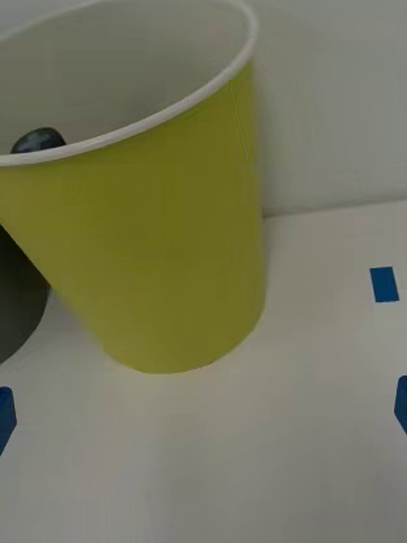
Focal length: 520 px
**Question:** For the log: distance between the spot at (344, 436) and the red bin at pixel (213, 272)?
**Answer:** I can't find the red bin in this picture.

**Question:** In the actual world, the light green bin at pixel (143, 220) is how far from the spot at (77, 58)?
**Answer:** ~180 mm.

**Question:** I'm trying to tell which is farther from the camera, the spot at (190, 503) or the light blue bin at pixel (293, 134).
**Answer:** I can't spot any light blue bin.

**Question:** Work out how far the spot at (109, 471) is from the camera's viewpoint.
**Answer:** ~369 mm.

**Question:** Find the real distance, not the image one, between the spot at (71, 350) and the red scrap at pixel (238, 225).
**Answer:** This photo doesn't show any red scrap.

